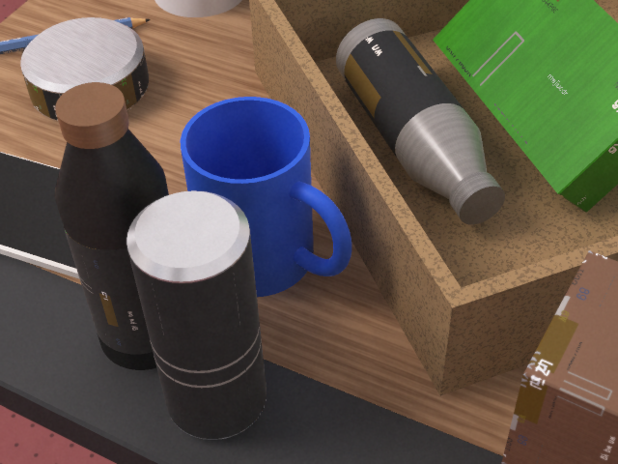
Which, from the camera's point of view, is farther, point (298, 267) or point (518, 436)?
point (298, 267)

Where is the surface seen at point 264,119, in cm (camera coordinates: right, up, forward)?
(-2.5, 6.4, 54.0)

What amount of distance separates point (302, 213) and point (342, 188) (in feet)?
0.165

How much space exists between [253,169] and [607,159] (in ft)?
0.684

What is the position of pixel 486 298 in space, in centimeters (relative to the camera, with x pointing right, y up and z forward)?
(8.5, -3.2, 45.5)

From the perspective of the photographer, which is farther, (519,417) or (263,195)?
(263,195)

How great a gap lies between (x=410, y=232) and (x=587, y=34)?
0.196 m

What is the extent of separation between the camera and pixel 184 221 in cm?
41.2

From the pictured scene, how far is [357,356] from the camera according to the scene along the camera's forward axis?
0.524 metres

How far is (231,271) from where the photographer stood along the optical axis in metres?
0.402

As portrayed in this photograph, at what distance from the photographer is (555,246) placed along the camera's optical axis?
1.873 ft

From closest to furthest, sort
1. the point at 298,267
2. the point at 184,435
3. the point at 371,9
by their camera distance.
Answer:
the point at 184,435, the point at 298,267, the point at 371,9

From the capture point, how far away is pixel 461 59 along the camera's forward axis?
646mm

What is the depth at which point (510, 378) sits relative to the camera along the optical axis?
1.678 ft

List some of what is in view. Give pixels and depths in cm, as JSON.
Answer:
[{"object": "can", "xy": [201, 310], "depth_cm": 40.9}]

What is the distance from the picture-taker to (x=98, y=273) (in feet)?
1.520

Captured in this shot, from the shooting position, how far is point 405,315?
52.3 cm

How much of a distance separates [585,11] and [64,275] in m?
0.357
